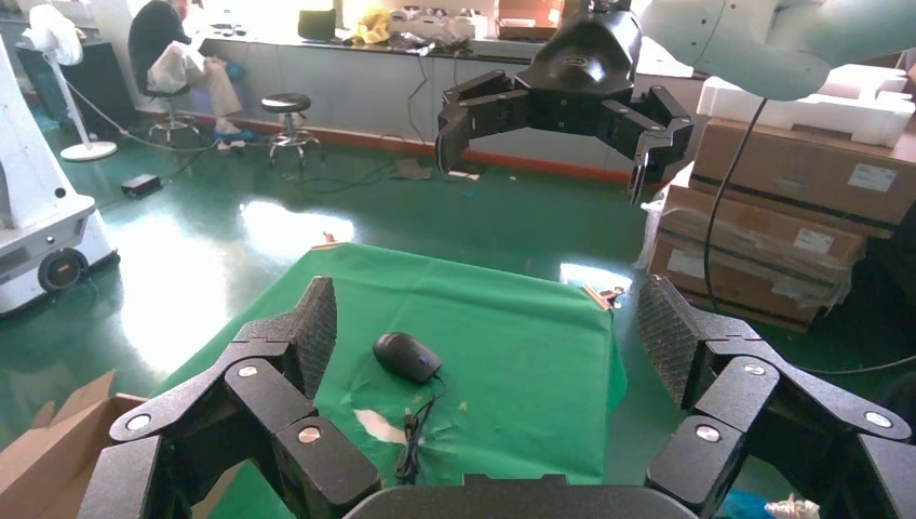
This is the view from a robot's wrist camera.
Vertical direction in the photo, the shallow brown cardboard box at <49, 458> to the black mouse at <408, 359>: up.
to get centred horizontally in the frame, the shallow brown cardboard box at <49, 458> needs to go right.
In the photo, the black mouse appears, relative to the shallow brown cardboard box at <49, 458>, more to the right.
